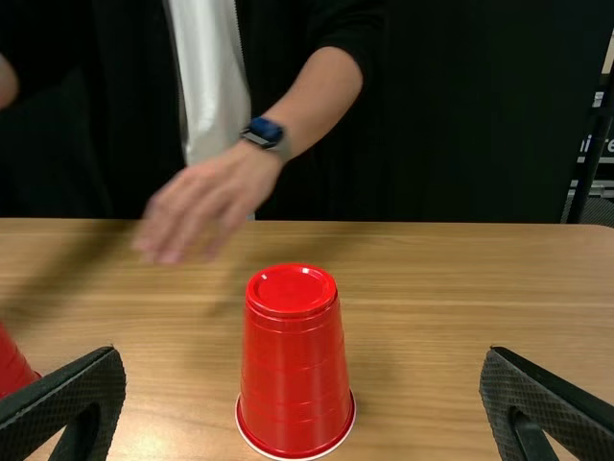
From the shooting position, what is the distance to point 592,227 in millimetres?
597

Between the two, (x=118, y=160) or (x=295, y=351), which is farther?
(x=118, y=160)

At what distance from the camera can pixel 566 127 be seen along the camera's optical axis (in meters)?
0.93

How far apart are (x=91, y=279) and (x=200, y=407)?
278mm

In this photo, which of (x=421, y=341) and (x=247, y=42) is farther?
(x=247, y=42)

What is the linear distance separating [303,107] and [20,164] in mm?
585

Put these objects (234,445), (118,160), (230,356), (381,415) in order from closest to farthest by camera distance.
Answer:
1. (234,445)
2. (381,415)
3. (230,356)
4. (118,160)

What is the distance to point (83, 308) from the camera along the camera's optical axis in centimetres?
42.5

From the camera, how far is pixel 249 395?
261 millimetres

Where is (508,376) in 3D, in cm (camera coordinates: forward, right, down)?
(8.2, 4.6, 3.2)

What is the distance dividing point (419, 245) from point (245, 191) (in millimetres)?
295

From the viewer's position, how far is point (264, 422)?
258 millimetres

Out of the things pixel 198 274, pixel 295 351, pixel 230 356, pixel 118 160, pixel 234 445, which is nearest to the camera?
pixel 295 351

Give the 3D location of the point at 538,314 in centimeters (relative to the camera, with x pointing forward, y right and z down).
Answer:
(40.0, 25.8, 8.9)

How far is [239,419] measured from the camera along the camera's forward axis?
11.21 inches

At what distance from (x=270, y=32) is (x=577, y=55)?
2.476 feet

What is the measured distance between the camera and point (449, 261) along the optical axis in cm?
50.6

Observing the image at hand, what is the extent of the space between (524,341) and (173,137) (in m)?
0.59

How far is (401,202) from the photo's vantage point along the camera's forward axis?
0.95m

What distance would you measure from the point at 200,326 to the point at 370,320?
0.591 ft

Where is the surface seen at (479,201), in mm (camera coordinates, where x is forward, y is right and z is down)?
(987, 475, -83)

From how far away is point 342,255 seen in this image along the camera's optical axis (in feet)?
1.74

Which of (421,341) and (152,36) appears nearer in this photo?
(421,341)
